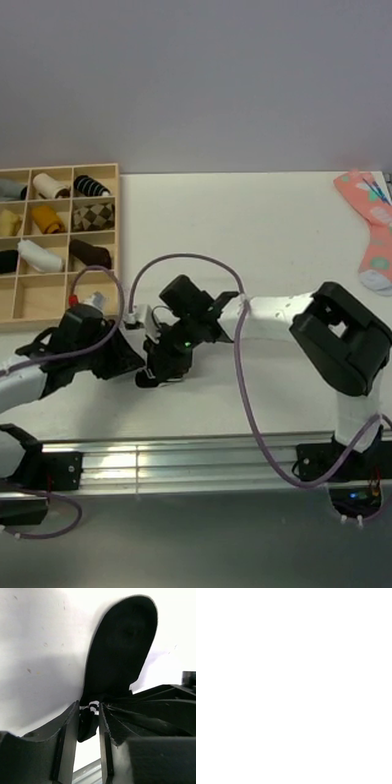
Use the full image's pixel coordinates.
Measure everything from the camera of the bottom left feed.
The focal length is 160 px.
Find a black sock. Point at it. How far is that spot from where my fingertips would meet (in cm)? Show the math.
Where the fingertips would meet: pixel (88, 706), depth ≈ 14.9 cm
Black sock: pixel (120, 649), depth ≈ 17.2 cm
Forward = object depth − fingertip depth = 17.2 − 14.9 = 2.3 cm
Right of the fingertips ≈ 3.3 cm
Down from the fingertips ≈ -5.8 cm
Straight-line distance = √(forward² + right² + down²) = √(2.3² + 3.3² + (-5.8)²) = 7.1 cm
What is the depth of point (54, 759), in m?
0.070
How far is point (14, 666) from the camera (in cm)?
11.8
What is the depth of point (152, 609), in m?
0.173
